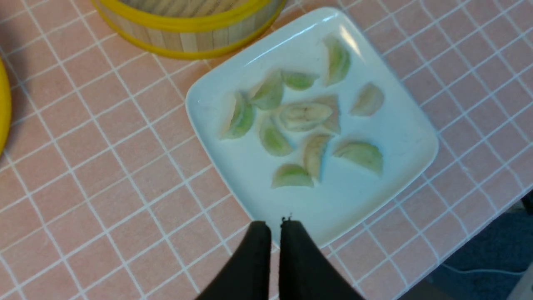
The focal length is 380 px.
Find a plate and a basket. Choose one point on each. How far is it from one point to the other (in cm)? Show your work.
Plate: pixel (332, 206), depth ≈ 42.2 cm
Basket: pixel (185, 29), depth ≈ 39.1 cm
Offset in the image plane ≈ 24.5 cm
Depth offset = 42.2 − 39.1 = 3.1 cm
Straight-line distance = √(offset in the image plane² + depth offset²) = √(24.5² + 3.1²) = 24.7 cm
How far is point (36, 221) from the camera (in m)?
0.392
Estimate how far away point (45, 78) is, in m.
0.430
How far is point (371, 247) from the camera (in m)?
0.422
